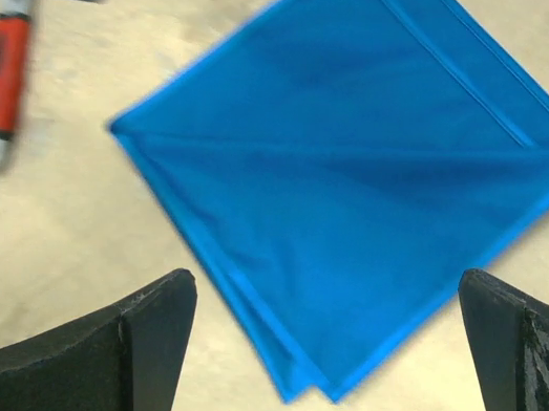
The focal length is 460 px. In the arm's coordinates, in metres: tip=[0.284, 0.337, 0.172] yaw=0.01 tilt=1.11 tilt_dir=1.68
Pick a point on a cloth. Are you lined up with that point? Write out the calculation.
Cloth: pixel (355, 150)
Where the gripper would land, going straight down: (375, 300)
Gap right in the image ~ -0.011 m
Gap up in the image ~ 0.103 m
Image right, in the arm's axes = (cos(yaw), sin(yaw)) = (cos(0.01), sin(0.01)) = (1.000, 0.010)
Image up, in the arm's axes = (-sin(yaw), cos(yaw)) = (-0.010, 1.000)
Move = gap right * image right + gap up * image up = -0.011 * (1.000, 0.010) + 0.103 * (-0.010, 1.000) = (-0.012, 0.103) m
New position = tip + move = (0.284, 0.337) + (-0.012, 0.103) = (0.272, 0.440) m
Length of the move = sqrt((-0.012)**2 + 0.103**2) = 0.104 m
Lined up (within 0.02 m)? 0.104 >= 0.02, so no
